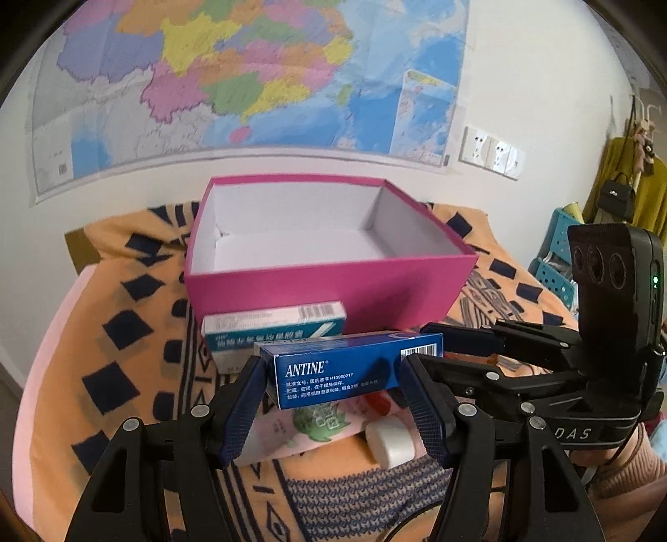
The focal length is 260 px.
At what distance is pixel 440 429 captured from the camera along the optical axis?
0.07m

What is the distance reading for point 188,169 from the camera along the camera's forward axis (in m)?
0.34

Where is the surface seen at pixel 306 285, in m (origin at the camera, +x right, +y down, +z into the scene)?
(-0.022, -0.006, 0.200)

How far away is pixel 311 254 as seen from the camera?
1.254ft

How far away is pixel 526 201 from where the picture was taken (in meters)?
0.59

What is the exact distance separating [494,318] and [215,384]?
374mm

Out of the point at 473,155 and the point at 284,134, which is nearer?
the point at 284,134

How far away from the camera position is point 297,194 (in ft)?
1.25

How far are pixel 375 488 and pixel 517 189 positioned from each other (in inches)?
30.46

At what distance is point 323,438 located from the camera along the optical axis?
0.555 feet

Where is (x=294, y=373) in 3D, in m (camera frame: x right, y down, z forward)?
(-0.016, 0.032, 0.099)

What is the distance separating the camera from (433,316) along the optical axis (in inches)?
11.87

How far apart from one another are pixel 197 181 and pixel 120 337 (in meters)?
0.28

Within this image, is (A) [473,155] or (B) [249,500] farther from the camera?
(A) [473,155]

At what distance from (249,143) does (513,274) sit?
55.2 centimetres

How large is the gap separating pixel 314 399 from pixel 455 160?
56.2cm

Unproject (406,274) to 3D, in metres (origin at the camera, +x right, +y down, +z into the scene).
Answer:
(0.066, -0.018, 0.229)

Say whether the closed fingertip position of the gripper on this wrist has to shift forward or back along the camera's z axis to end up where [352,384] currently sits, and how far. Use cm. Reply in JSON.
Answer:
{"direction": "back", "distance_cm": 2.0}

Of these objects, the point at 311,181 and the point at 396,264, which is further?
the point at 311,181

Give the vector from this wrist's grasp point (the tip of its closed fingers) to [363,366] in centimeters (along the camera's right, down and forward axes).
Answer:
(1.3, -0.2, -1.7)

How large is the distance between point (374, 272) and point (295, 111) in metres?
0.32

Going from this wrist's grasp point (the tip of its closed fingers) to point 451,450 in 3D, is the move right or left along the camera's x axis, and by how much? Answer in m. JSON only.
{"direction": "right", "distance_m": 0.033}

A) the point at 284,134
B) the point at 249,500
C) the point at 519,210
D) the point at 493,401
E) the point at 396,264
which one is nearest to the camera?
the point at 493,401

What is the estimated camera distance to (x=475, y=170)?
1.599ft

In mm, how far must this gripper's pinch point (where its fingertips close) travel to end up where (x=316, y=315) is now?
80

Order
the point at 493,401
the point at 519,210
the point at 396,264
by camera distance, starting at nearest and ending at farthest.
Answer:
the point at 493,401
the point at 396,264
the point at 519,210

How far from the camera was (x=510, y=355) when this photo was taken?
14.5cm
